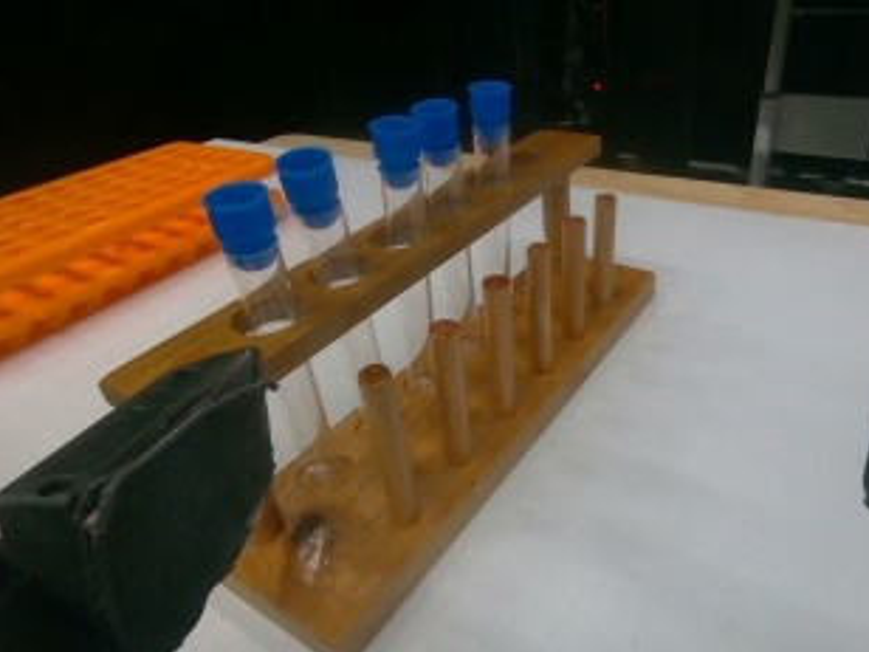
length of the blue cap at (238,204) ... 23mm
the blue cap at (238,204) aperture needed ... 15mm
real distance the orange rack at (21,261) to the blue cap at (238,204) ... 253mm
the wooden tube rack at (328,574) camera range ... 187mm
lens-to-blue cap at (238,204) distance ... 161mm
